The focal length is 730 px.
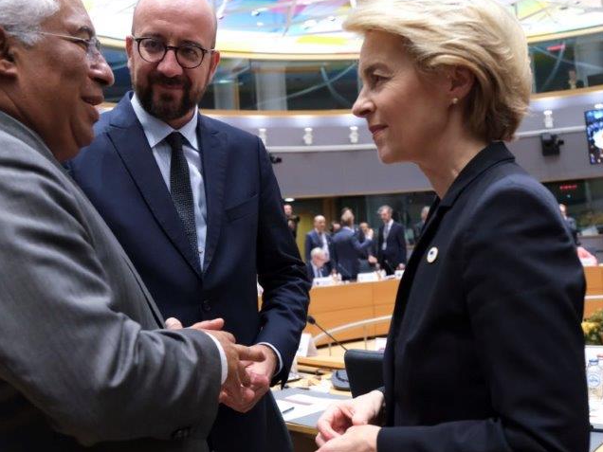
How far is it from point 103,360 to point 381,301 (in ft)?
33.1

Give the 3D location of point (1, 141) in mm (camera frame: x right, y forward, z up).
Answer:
(-458, 1116, 129)

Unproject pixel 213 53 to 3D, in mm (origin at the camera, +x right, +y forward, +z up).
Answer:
(-236, 1967, 465)

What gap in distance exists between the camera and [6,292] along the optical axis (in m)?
1.02

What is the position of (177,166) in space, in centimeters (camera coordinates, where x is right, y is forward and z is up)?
(-33, 193, 16)

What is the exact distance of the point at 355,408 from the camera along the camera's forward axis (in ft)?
4.82

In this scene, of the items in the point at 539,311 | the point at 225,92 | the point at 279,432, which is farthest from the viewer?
the point at 225,92

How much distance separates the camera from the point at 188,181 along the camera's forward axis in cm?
193

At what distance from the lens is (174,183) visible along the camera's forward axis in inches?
75.4

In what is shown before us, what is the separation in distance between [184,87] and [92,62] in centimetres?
57

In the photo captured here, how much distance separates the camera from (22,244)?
103cm

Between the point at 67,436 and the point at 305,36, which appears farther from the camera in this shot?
the point at 305,36

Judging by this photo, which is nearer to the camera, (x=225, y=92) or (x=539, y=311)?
(x=539, y=311)

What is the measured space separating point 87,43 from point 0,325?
1.84 feet

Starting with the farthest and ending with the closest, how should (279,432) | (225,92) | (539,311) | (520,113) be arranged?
(225,92) > (279,432) > (520,113) > (539,311)

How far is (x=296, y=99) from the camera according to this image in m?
19.6

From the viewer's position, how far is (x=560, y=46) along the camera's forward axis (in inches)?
787

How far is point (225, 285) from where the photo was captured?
1.87 metres

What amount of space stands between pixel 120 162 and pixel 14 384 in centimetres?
93

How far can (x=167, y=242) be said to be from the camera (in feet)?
5.94

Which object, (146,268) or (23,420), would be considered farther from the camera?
(146,268)

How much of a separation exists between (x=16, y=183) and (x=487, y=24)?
0.84 m

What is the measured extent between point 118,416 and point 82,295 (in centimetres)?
18
